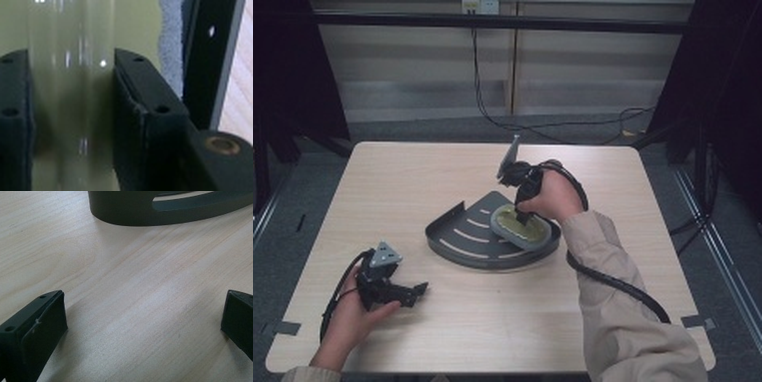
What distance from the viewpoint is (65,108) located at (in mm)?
93

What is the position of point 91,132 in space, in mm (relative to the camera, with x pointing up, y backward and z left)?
(-9, -95, 8)

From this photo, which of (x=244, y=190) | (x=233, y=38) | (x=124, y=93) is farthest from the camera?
(x=233, y=38)

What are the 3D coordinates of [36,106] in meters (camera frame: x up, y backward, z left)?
(-0.003, -0.092, 0.021)

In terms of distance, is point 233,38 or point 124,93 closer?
point 124,93

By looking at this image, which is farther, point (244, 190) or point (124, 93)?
point (124, 93)

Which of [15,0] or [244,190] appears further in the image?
[15,0]

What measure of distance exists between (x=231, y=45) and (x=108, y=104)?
0.066 m

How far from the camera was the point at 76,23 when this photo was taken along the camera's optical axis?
0.294ft

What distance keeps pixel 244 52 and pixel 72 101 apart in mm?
119

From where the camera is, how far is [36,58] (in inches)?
3.55

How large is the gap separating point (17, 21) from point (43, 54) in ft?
0.038

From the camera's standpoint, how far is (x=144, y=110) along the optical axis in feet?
0.263

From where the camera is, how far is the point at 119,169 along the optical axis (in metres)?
0.095

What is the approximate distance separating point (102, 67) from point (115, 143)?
0.018 m

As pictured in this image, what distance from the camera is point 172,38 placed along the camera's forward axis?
133 millimetres

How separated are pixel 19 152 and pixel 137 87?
28 millimetres

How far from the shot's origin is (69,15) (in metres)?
0.089

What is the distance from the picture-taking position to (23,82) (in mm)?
83

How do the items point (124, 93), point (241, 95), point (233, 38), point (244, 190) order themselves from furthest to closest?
point (241, 95), point (233, 38), point (124, 93), point (244, 190)

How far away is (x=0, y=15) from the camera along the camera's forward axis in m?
0.094

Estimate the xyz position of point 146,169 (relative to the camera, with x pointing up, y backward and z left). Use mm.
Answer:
(-14, -83, -3)
